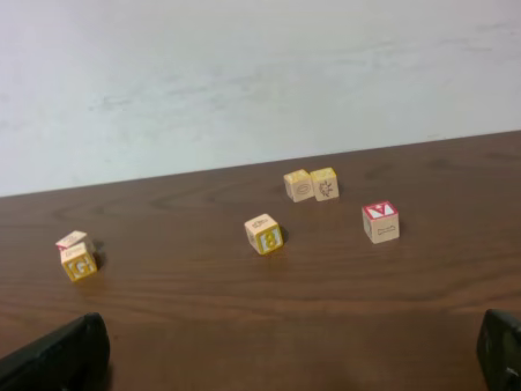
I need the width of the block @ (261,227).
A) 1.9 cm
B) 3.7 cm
B)
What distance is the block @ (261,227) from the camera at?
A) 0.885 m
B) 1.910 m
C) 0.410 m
C)
